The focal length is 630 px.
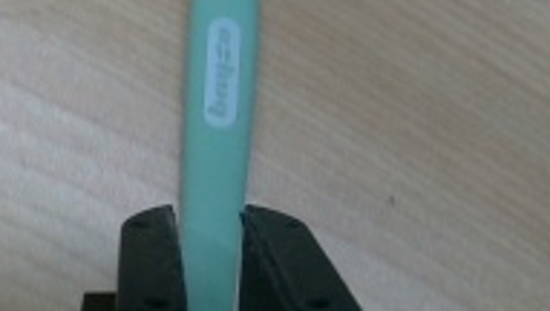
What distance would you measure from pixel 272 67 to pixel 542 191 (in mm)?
67

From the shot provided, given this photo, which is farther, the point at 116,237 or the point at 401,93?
the point at 401,93

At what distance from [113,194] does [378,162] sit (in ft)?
0.195

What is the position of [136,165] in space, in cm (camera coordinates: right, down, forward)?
(-3.0, 0.2, 13.5)

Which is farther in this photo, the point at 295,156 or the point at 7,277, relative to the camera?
the point at 295,156

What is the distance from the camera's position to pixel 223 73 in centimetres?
13.7

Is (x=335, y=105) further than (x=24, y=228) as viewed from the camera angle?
Yes

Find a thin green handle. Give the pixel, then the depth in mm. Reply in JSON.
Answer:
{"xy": [217, 90], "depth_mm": 136}

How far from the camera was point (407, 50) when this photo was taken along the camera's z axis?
0.155 meters

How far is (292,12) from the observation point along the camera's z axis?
0.496 feet

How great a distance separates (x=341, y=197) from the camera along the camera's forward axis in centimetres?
14.3

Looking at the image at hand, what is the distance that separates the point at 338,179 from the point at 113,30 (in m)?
0.061

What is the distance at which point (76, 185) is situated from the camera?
5.15 inches

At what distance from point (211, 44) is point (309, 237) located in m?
0.059

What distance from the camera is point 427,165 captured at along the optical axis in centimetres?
15.0

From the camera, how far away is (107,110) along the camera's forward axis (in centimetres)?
13.6

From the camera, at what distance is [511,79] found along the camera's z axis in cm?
15.9

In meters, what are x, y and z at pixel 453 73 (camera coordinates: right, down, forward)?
(0.040, -0.018, 0.156)
